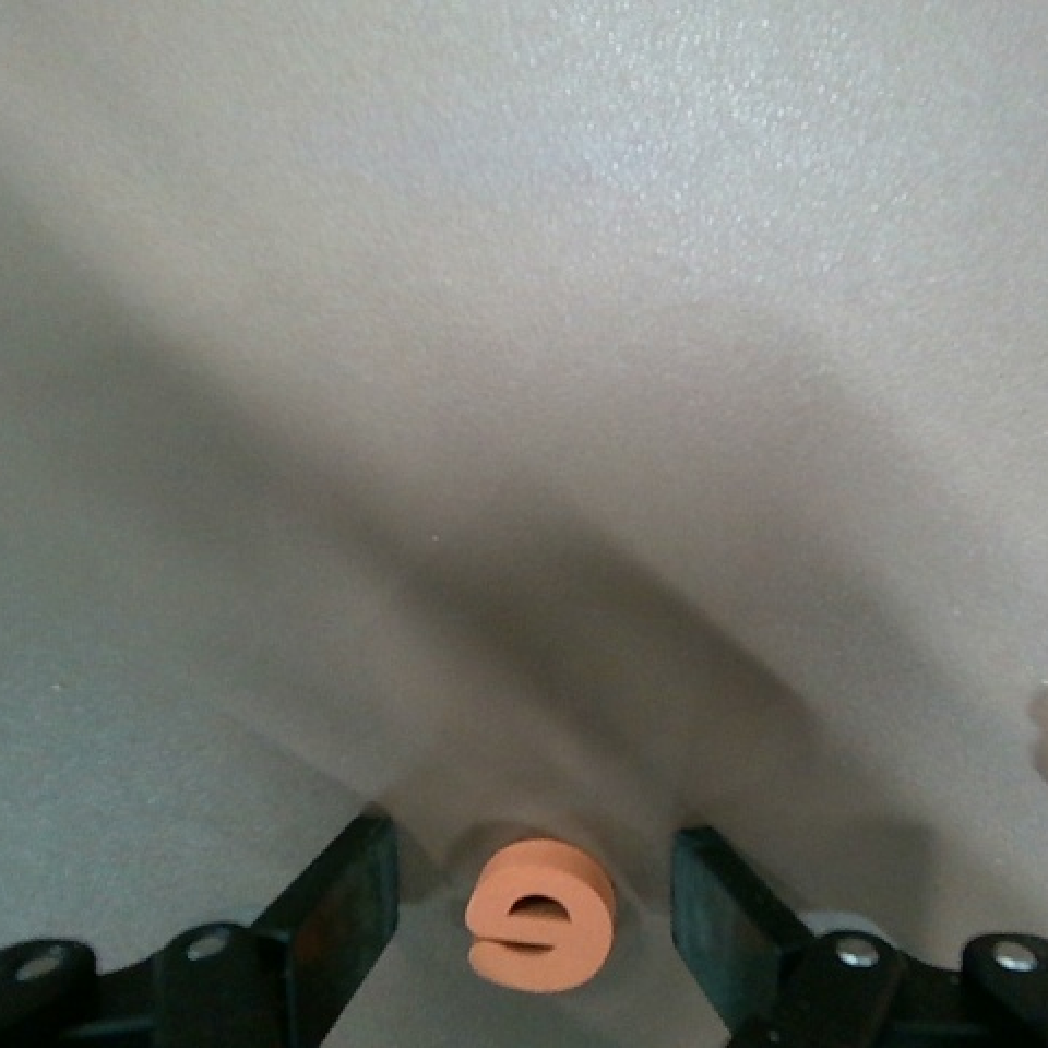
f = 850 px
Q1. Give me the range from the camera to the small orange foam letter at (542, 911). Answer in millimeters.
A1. approx. 144 mm

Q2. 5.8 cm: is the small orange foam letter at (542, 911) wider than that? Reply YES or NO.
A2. NO

